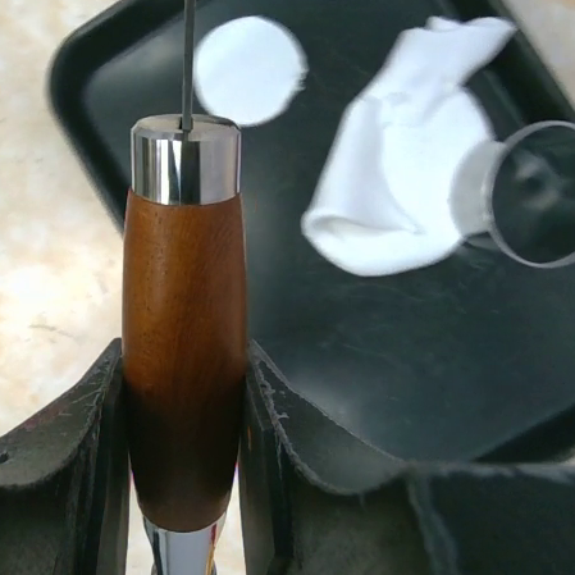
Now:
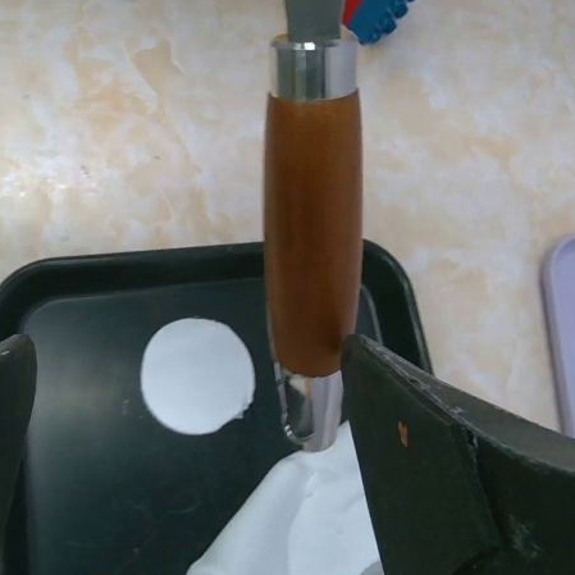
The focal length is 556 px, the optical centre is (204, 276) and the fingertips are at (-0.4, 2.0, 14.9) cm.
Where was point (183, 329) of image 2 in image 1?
[218, 38]
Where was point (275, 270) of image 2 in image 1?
out of view
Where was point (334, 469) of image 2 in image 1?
[401, 89]
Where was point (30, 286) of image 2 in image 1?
[71, 64]
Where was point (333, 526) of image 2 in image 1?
[418, 138]
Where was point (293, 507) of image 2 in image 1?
[376, 138]
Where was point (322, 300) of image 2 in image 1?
out of view
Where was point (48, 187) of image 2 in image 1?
out of view
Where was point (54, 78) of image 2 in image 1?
out of view
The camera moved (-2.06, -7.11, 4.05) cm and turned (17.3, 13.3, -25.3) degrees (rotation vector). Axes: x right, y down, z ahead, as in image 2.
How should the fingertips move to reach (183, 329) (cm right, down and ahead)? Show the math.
In image 1: (218, 38)
Lens distortion: small
Corrected for the turn = (218, 38) rotated by (-17.3, -13.3, 25.3) degrees = (153, 213)
Parallax in y = 213 - 329 = -116 px
Pixels from centre = 213 - 276 = -63 px
Depth = (focal length * move down - pixels from centre * move ahead) / parallax = (556 * (-7.11) - (-63) * 4.05) / (-116) = (-3953.16 - (-255.15)) / (-116) = -3698.01 / (-116) = 31.9 cm
Right of the camera = (x - centre x) * depth / focal length = (183 - 204) * 31.9 / 556 = -1.2 cm
Down from the camera = (y - centre y) * depth / focal length = (329 - 276) * 31.9 / 556 = 3.0 cm
From the fingertips = (right, down, depth) - fingertips = (-1.2, 3.0, 31.9) - (-0.4, 2.0, 14.9) = (-0.8, 1.0, 17.0) cm
Between the fingers? no
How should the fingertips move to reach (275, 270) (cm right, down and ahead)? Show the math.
In image 1: out of view, so can't triangulate
Estimated depth ~ 14.0 cm
Right of the camera = (x - centre x) * depth / focal length = (275 - 204) * 14.0 / 556 = 1.8 cm
Down from the camera = (y - centre y) * depth / focal length = (270 - 276) * 14.0 / 556 = -0.2 cm
From the fingertips = (right, down, depth) - fingertips = (1.8, -0.2, 14.0) - (-0.4, 2.0, 14.9) = (2.2, -2.2, -0.9) cm
Between the fingers? no
